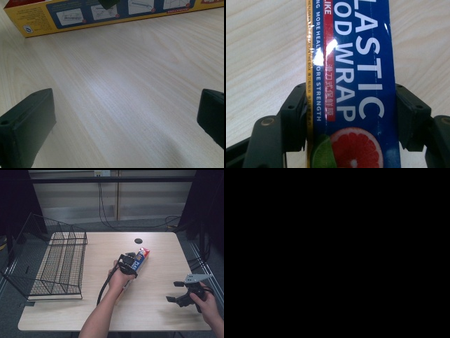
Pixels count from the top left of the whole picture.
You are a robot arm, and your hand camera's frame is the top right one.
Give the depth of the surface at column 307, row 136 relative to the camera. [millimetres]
80

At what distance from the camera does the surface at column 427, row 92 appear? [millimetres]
144

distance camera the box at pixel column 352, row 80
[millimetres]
87

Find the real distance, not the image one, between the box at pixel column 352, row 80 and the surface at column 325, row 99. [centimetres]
1.9

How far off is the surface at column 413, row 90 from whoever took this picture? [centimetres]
14.2

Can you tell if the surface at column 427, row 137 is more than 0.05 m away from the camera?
yes

